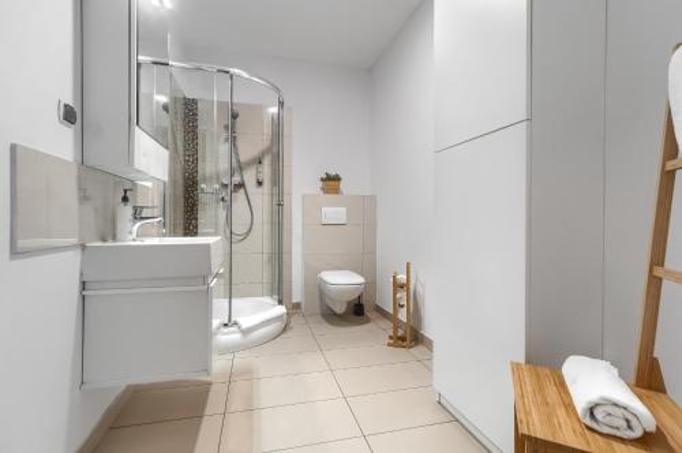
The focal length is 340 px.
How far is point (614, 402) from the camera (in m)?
0.808
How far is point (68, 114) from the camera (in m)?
1.198
